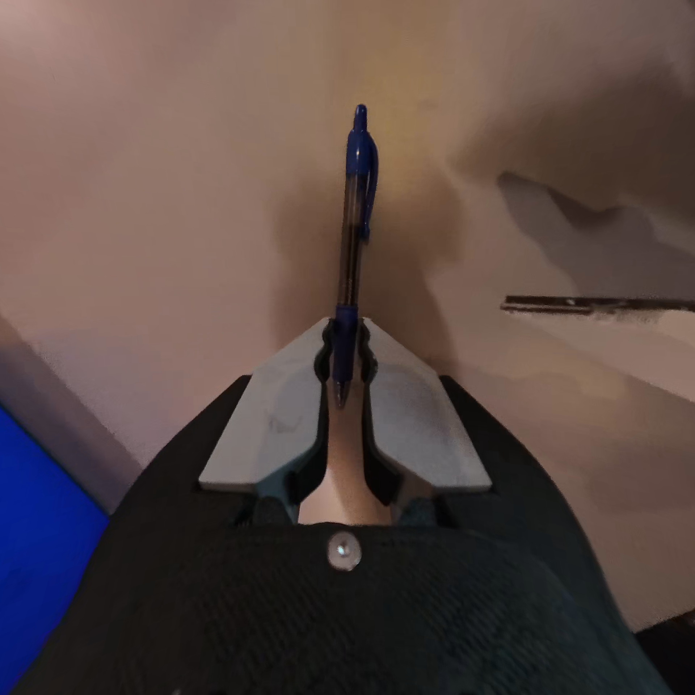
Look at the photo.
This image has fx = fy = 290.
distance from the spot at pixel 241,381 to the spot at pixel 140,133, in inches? It comes to 5.8 inches.
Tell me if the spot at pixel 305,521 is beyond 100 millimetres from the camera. yes
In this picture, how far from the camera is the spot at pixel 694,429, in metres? 0.157 metres or so.
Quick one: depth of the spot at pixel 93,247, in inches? I'd estimate 6.4 inches.
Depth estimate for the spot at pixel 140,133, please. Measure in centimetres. About 14.7 centimetres from the camera.
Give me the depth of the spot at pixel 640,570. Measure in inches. Around 7.0 inches.
